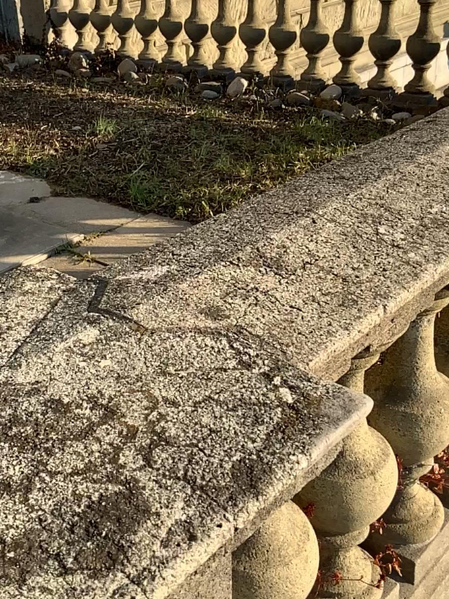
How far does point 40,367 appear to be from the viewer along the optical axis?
2.65 ft

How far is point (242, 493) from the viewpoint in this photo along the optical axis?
2.19ft

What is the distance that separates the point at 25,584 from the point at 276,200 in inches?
29.4

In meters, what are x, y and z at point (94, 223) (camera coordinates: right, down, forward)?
(-0.51, -0.30, 3.11)

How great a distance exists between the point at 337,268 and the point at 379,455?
2.03 feet

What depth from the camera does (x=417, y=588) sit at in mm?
1744

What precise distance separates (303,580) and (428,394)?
0.50m

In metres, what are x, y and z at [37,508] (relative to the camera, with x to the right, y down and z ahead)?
(-0.15, 0.17, 0.64)

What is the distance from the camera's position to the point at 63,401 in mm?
757

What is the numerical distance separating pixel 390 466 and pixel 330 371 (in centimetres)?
76

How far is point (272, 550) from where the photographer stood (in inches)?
48.5

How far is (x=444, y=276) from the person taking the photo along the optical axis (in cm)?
113

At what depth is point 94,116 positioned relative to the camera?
464 centimetres

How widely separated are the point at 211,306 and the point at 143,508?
0.33m

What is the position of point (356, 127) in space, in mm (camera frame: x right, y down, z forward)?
(709, -923, 4384)

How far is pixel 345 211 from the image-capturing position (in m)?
1.18

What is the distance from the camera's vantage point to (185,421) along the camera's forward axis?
0.74 m
